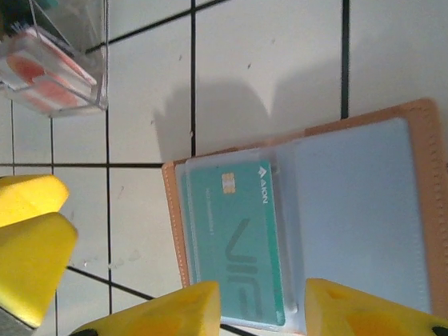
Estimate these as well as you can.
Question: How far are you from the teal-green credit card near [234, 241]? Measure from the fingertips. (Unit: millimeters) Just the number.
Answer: 84

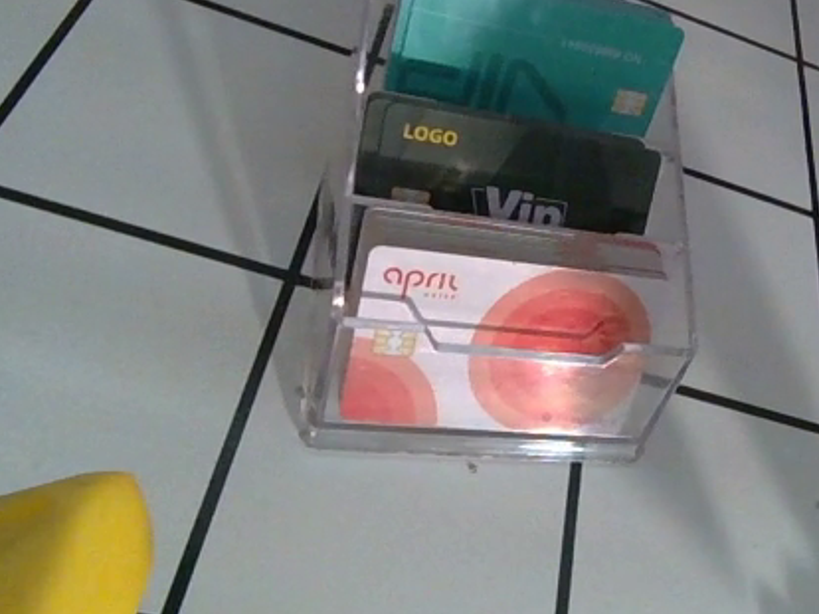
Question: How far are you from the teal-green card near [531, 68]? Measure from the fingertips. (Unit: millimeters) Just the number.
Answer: 173

